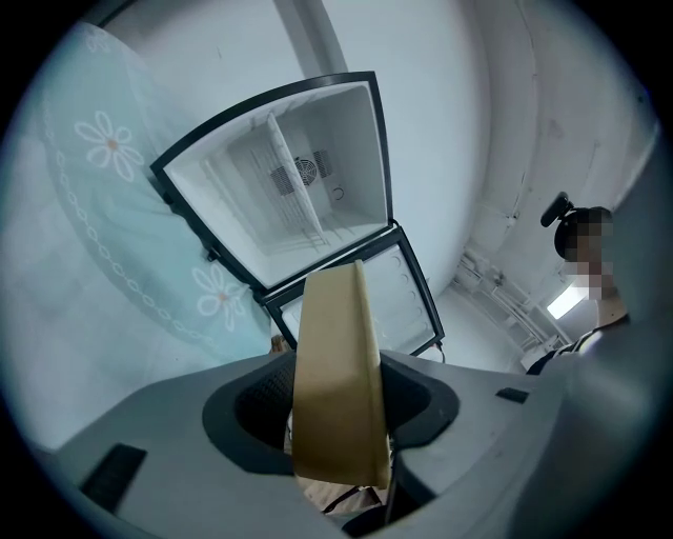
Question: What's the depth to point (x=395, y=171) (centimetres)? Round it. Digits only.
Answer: 84

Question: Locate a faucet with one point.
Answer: Not found

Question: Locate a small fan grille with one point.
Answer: (x=306, y=172)

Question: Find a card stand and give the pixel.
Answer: Not in this picture

